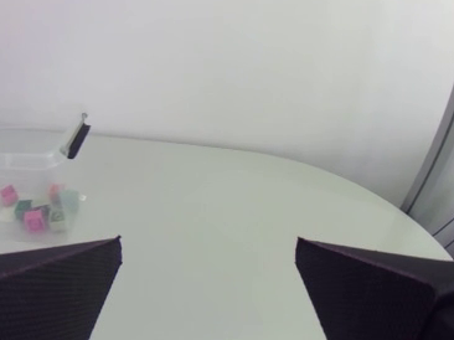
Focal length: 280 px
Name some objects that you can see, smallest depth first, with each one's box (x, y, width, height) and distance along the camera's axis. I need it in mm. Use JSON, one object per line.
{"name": "pink cube", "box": [0, 185, 19, 22], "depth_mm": 324}
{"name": "pink cube", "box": [24, 210, 23, 22], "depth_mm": 365}
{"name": "light green cube", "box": [57, 190, 22, 23], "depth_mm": 391}

